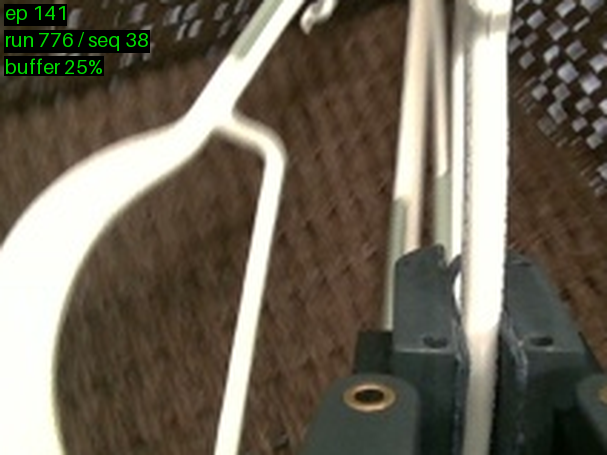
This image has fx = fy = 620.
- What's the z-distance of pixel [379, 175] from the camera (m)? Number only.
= 0.263
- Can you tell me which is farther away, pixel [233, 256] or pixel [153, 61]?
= pixel [153, 61]
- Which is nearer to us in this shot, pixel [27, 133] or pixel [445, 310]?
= pixel [445, 310]
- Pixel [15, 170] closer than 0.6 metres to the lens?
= yes
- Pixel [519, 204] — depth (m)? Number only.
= 0.250
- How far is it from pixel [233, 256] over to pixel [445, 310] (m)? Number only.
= 0.169
